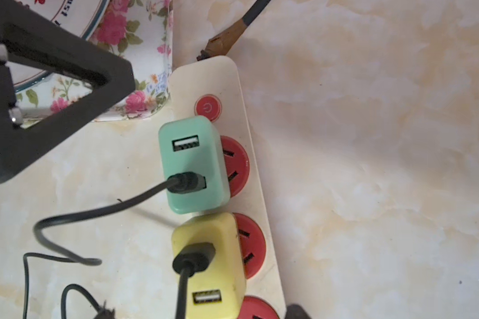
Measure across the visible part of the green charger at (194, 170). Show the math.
Physical span: about 4.1 cm
Endpoints: (186, 118), (201, 212)
Span in the image = sqrt((201 - 186)^2 + (212 - 118)^2) = 95 px
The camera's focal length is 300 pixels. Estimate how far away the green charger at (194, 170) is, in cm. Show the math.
Depth = focal length * physical span / span in the image = 300 * 4.1 / 95 = 12.9 cm
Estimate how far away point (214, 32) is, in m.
0.233
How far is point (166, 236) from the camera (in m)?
0.221
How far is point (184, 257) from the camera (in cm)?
12.0
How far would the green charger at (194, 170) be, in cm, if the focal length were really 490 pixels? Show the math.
Depth = focal length * physical span / span in the image = 490 * 4.1 / 95 = 21.1 cm
